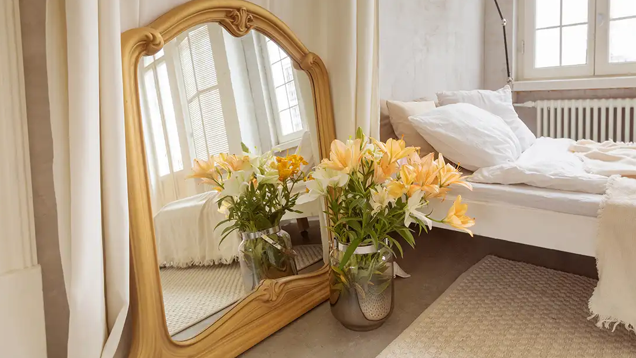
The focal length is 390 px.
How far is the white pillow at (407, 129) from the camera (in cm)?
176.5
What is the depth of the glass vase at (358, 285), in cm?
121.0
